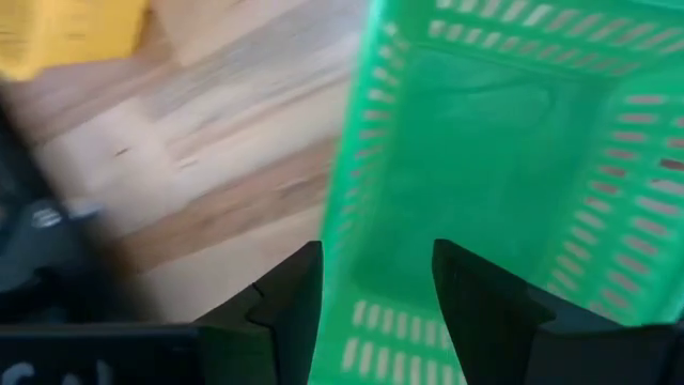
Prompt: Alignment check: must the yellow basket at pixel 56,31 move left or right in the picture to be in line with the fixed gripper?
Response: right

Prompt: which way to slide the green basket at pixel 511,156 so it lines up with the gripper, left or right in the photo?
Response: left

Prompt: On screen, must the green basket at pixel 511,156 move down or up to reach the yellow basket at pixel 56,31?
Response: up

